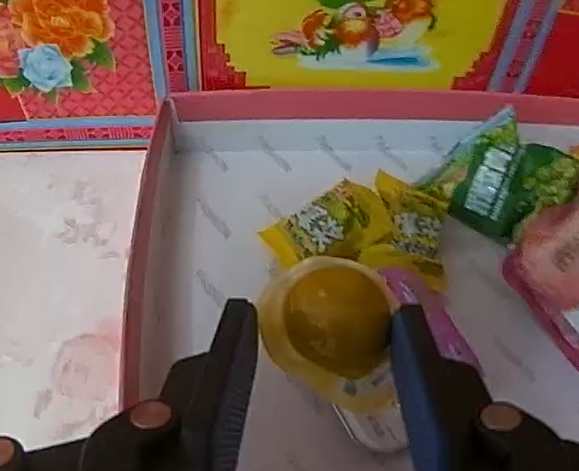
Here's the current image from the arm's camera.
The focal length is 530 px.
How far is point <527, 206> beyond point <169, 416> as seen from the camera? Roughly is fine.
I'd say 11 cm.
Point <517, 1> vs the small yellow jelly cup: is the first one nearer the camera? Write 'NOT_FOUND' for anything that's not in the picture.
No.
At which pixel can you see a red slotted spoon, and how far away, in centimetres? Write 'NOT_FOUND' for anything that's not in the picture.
NOT_FOUND
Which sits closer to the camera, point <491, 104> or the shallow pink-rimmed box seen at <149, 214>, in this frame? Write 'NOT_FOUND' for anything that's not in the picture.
Looks like the shallow pink-rimmed box seen at <149, 214>.
